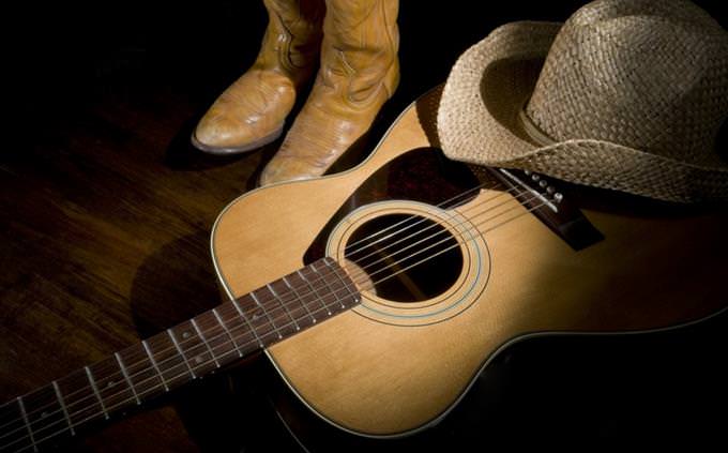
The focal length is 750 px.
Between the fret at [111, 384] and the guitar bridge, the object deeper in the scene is the guitar bridge.
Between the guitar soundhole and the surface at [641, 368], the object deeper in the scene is the surface at [641, 368].
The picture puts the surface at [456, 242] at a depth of 0.684 m.
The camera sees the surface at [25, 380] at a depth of 0.713 m.
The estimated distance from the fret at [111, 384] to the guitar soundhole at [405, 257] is 0.269 m.
